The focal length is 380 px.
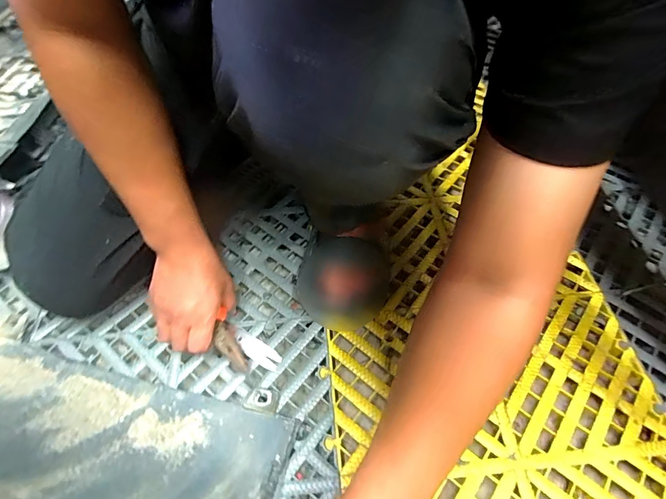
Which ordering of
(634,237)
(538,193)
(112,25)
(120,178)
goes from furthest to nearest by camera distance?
(634,237), (120,178), (112,25), (538,193)

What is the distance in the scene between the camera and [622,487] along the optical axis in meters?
0.420

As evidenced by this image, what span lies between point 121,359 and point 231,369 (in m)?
0.149

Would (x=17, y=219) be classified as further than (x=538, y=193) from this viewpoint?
Yes

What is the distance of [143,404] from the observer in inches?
18.00

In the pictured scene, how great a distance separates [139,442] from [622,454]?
21.53 inches

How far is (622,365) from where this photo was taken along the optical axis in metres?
0.496

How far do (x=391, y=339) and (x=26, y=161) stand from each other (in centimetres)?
70.5

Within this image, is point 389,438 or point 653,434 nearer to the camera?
point 389,438

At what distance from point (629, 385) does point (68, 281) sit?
2.287 feet

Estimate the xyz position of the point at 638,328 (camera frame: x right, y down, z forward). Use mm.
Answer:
(427, 111, 534)

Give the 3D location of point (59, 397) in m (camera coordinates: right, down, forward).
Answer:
(-0.325, 0.176, 0.453)

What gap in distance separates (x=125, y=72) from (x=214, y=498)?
40.9 centimetres

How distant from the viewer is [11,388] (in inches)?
17.81

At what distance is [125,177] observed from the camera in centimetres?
37.6

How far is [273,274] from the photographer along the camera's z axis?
23.21 inches

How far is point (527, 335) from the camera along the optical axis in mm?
292

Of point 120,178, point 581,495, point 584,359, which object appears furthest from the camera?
point 584,359

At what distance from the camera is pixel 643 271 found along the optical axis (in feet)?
1.951

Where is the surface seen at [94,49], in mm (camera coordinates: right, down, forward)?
(-199, -166, 318)

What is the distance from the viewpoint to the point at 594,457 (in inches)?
17.22

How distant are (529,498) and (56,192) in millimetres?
626

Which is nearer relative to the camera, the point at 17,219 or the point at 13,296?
the point at 17,219
